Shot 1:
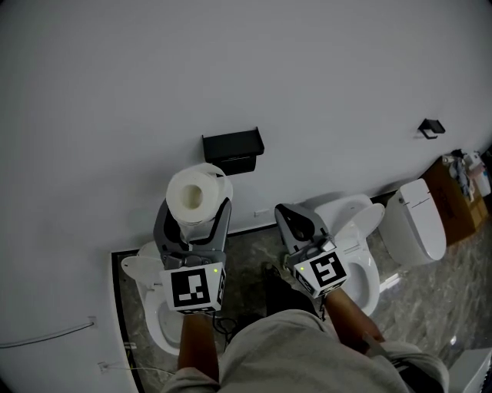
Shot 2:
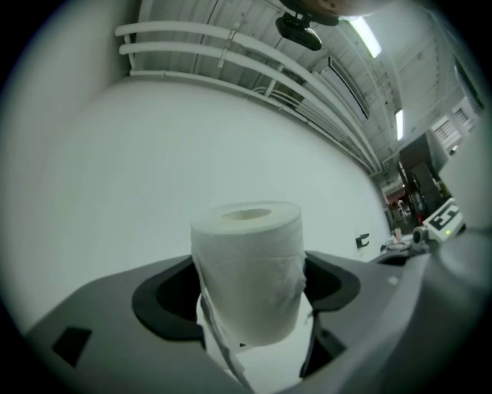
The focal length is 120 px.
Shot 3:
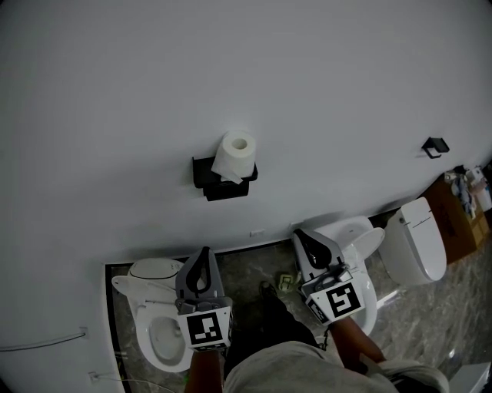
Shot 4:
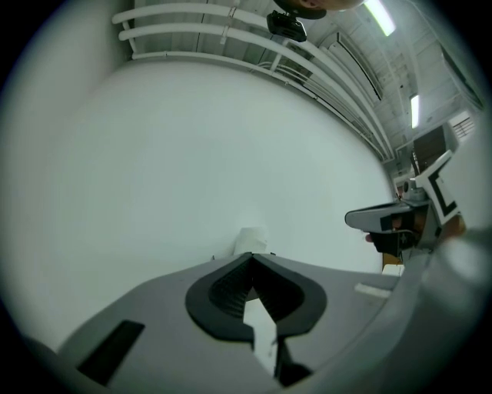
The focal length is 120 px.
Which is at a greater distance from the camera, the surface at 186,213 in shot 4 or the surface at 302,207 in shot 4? the surface at 302,207 in shot 4
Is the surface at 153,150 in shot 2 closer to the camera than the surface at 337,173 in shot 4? yes
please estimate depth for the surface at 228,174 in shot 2 483 millimeters
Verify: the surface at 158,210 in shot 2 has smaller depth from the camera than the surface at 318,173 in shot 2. yes
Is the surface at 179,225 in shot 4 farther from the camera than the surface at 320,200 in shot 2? no
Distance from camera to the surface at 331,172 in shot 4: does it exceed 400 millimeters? yes
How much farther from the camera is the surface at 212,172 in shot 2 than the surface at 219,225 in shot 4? 88 millimeters
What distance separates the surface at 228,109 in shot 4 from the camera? 540 millimeters
